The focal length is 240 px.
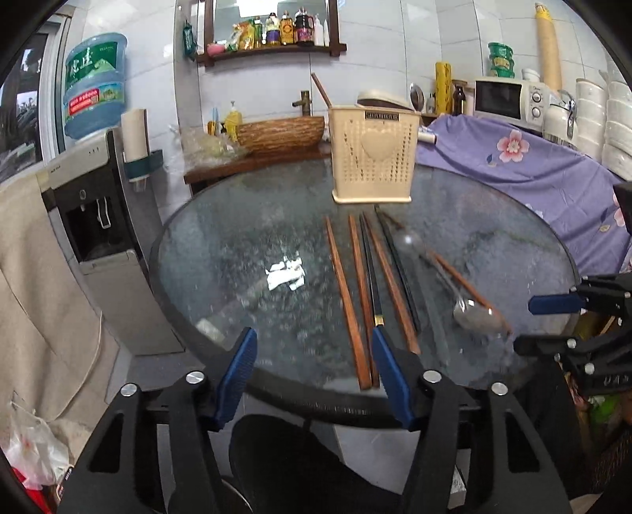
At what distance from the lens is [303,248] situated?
27.4 centimetres

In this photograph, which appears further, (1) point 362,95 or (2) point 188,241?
(1) point 362,95

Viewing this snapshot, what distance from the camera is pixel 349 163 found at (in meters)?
0.34

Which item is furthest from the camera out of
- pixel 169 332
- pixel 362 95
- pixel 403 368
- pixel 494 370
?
pixel 362 95

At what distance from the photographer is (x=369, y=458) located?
1.960ft

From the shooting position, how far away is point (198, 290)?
219 millimetres

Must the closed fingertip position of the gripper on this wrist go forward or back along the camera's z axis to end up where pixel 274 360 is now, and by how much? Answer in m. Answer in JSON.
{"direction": "forward", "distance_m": 0.024}

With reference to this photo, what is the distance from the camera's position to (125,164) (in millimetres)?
536

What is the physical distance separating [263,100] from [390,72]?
0.77 metres

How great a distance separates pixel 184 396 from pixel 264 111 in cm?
134.0

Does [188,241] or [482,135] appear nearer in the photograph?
[188,241]

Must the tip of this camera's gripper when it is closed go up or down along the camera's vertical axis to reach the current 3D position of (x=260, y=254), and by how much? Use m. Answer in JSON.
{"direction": "up", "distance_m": 0.050}

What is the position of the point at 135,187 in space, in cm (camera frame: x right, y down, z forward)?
(-58.8, -25.9, 59.8)

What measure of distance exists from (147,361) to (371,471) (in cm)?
103.2

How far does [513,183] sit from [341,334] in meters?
0.93

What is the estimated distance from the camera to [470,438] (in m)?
0.05

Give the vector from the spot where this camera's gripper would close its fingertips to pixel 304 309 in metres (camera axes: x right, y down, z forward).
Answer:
(-0.009, 0.000, 0.065)

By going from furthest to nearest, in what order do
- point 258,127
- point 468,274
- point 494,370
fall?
point 258,127
point 468,274
point 494,370

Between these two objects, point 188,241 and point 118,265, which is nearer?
point 188,241

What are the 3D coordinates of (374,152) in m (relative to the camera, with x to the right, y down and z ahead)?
(0.089, -0.173, 0.332)

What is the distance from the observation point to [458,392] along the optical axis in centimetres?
6.1

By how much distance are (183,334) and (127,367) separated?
107.5cm

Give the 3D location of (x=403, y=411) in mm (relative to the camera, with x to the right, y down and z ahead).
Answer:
(28, 46, 65)

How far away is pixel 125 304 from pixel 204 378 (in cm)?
97.2

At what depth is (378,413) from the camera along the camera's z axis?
11.7 centimetres

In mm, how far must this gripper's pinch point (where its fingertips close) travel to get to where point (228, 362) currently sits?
57

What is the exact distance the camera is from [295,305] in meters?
0.20
